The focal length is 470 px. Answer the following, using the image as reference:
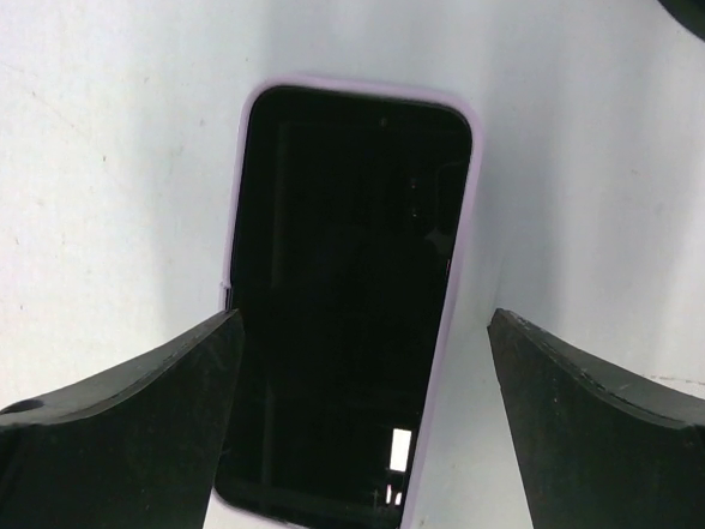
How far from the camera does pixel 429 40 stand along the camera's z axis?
5.69 inches

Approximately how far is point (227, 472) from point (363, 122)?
0.431 feet

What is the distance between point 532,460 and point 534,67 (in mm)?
111

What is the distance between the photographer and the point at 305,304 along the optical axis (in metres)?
0.157

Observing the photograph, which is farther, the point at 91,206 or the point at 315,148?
the point at 91,206

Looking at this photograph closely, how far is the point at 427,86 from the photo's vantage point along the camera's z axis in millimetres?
146

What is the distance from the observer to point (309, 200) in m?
0.153

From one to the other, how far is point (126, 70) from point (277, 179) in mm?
69

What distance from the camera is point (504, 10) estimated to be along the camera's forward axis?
0.139 metres

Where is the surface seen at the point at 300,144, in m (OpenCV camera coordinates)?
(-0.017, -0.038, 0.151)

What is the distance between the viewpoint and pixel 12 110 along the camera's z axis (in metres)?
0.177

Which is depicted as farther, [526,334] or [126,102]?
[126,102]

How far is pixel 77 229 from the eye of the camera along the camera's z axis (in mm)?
178

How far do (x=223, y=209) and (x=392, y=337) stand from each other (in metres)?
0.073

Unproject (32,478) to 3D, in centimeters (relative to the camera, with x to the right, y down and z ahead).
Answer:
(-4.0, 2.7, 5.9)

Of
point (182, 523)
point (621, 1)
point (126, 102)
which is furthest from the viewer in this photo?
point (126, 102)

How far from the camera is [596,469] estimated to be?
0.258ft

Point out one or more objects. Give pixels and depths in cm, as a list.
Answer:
- lilac case [444,317]: 15.0 cm
